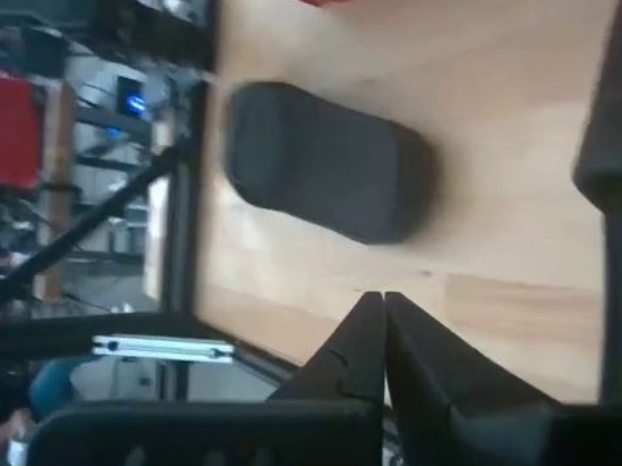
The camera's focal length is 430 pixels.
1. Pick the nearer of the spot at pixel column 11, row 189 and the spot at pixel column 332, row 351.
spot at pixel column 332, row 351
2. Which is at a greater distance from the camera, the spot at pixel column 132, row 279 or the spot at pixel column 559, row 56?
spot at pixel column 132, row 279
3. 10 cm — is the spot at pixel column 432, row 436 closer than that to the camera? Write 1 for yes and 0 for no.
1
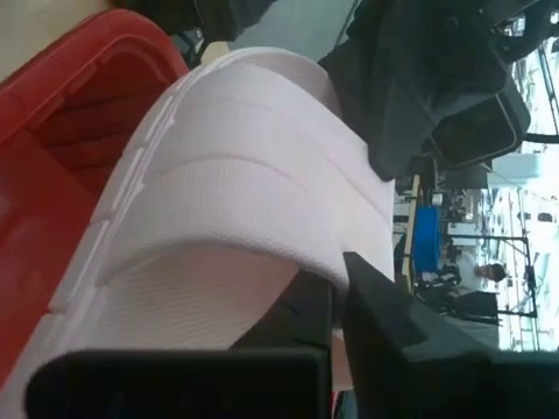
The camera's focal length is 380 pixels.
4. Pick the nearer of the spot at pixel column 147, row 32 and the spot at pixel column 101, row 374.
spot at pixel column 101, row 374
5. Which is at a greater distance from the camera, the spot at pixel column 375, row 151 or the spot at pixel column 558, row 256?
spot at pixel column 558, row 256
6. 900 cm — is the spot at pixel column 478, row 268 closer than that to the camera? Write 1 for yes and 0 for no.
1
